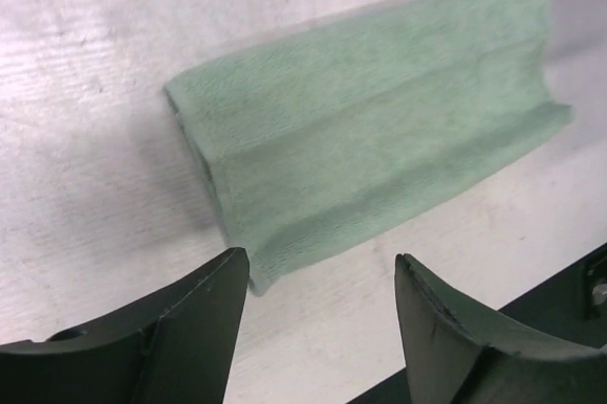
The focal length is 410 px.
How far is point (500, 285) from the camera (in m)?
0.359
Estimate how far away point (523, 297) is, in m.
0.380
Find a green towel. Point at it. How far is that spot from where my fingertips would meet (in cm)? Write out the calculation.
Where the fingertips would meet: at (319, 260), depth: about 14.9 cm
Green towel: at (329, 132), depth: about 24.8 cm
Ahead = object depth - fingertip depth = 24.8 - 14.9 = 9.9 cm
Right of the fingertips: about 0.3 cm
Down from the fingertips: about -6.6 cm
Distance = sqrt(ahead^2 + right^2 + down^2) = sqrt(9.9^2 + 0.3^2 + (-6.6)^2) = 11.9 cm
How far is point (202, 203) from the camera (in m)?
0.220
